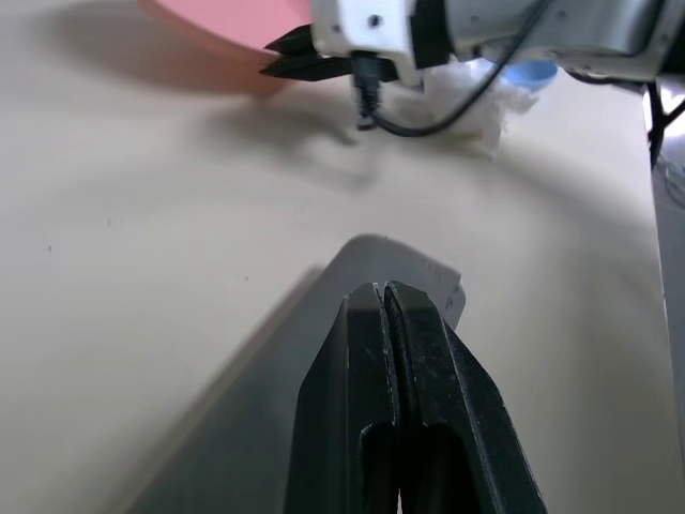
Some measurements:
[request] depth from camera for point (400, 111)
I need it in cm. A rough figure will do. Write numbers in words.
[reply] Thirty-three centimetres
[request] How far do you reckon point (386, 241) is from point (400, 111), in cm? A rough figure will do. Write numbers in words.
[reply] Fifteen centimetres
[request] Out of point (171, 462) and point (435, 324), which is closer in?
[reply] Point (435, 324)
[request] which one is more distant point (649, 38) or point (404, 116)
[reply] Point (404, 116)
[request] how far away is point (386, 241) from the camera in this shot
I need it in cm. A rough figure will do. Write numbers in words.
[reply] Twenty-three centimetres
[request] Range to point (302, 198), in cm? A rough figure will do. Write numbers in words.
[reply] Twenty-five centimetres
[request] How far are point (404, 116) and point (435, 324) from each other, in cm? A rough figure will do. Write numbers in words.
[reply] Twenty-nine centimetres
